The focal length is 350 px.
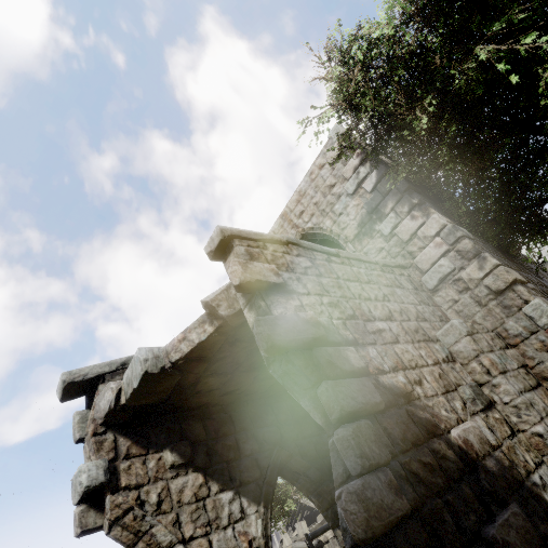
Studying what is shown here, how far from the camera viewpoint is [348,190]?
922cm

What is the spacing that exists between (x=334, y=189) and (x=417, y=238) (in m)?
2.99

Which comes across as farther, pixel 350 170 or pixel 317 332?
pixel 350 170

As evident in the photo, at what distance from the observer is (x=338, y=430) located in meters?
3.07

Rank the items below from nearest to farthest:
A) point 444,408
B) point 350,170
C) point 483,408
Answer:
point 444,408
point 483,408
point 350,170

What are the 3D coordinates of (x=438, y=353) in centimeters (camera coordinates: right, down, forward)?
(257, 124, 536)

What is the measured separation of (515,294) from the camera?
6.14 m

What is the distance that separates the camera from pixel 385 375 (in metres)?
4.14

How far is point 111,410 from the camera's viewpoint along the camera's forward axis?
5021 millimetres

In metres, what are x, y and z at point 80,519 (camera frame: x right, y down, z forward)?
(-2.46, 3.13, 4.46)

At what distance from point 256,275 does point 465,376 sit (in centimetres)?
371

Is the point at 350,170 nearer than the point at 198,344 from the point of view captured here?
No

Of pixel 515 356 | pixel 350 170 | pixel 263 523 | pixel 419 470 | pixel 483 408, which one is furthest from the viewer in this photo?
pixel 350 170

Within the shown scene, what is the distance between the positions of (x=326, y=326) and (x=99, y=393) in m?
3.69

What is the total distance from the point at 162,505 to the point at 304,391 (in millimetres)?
3013

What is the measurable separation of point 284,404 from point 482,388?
3.74 m

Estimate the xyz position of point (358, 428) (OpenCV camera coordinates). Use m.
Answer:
(0.75, 1.37, 3.07)

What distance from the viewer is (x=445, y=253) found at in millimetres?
7145

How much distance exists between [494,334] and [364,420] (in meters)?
4.31

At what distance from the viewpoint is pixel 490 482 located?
3614mm

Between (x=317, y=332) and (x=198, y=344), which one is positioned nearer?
(x=317, y=332)

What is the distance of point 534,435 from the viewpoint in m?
4.66

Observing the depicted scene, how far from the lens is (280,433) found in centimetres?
670
